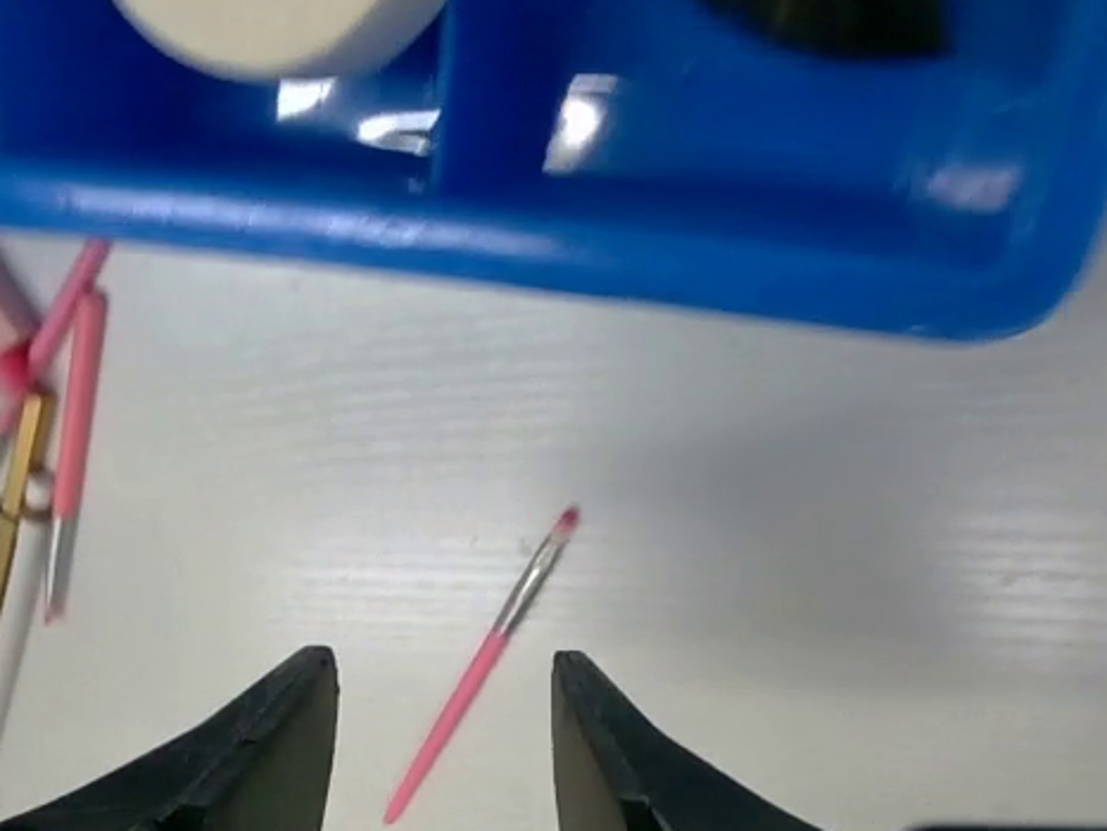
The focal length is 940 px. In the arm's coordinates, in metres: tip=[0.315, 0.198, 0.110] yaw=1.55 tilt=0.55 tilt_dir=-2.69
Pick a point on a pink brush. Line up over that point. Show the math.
Pink brush: at (547, 556)
Where the gripper would land: (557, 490)
Gap right in the image ≈ -0.003 m
Gap up in the image ≈ -0.018 m
Image right, in the arm's axes = (cos(yaw), sin(yaw)) = (cos(1.55), sin(1.55)) = (0.021, 1.000)
Image up, in the arm's axes = (-sin(yaw), cos(yaw)) = (-1.000, 0.021)
Move = gap right · image right + gap up · image up = -0.003 · (0.021, 1.000) + (-0.018) · (-1.000, 0.021) = (0.018, -0.003) m
Goal = tip + move = (0.315, 0.198) + (0.018, -0.003) = (0.333, 0.195) m
Length of the move = √(0.018² + (-0.003)²) = 0.018 m
Lined up to begin with (within 0.02 m)? 0.018 < 0.02, so yes
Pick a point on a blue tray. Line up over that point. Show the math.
Blue tray: at (580, 141)
Where the gripper would land: (557, 490)
Gap right in the image ≈ 0.003 m
Gap up in the image ≈ 0.080 m
Image right, in the arm's axes = (cos(yaw), sin(yaw)) = (cos(1.55), sin(1.55)) = (0.021, 1.000)
Image up, in the arm's axes = (-sin(yaw), cos(yaw)) = (-1.000, 0.021)
Move = gap right · image right + gap up · image up = 0.003 · (0.021, 1.000) + 0.080 · (-1.000, 0.021) = (-0.080, 0.005) m
Goal = tip + move = (0.315, 0.198) + (-0.080, 0.005) = (0.235, 0.203) m
Length of the move = √((-0.080)² + 0.005²) = 0.080 m
Lined up to begin with (within 0.02 m)? 0.080 ≥ 0.02, so no
